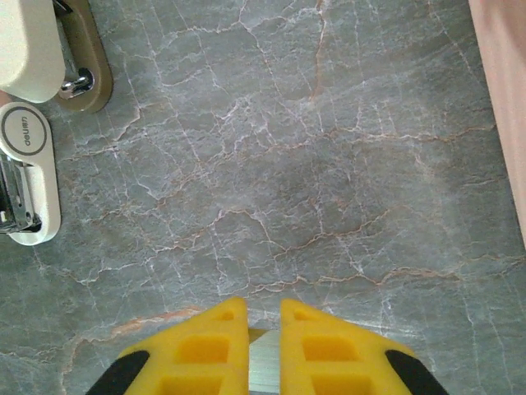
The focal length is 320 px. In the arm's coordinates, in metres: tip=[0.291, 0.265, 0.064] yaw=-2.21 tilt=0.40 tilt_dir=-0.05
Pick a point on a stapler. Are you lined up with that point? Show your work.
Stapler: at (53, 57)
Going straight down, the gripper lands at: (292, 263)
Gap right in the picture ~ -0.082 m
Gap up in the picture ~ 0.081 m
Picture right, in the arm's axes = (cos(yaw), sin(yaw)) = (cos(-2.21), sin(-2.21)) = (-0.597, -0.803)
Picture up, in the arm's axes = (-sin(yaw), cos(yaw)) = (0.803, -0.597)
Move = gap right * picture right + gap up * picture up = -0.082 * (-0.597, -0.803) + 0.081 * (0.803, -0.597) = (0.114, 0.017) m
New position = tip + move = (0.291, 0.265) + (0.114, 0.017) = (0.405, 0.282) m
Distance to move = sqrt(0.114**2 + 0.017**2) = 0.115 m
Lined up (within 0.02 m)? 0.115 >= 0.02, so no
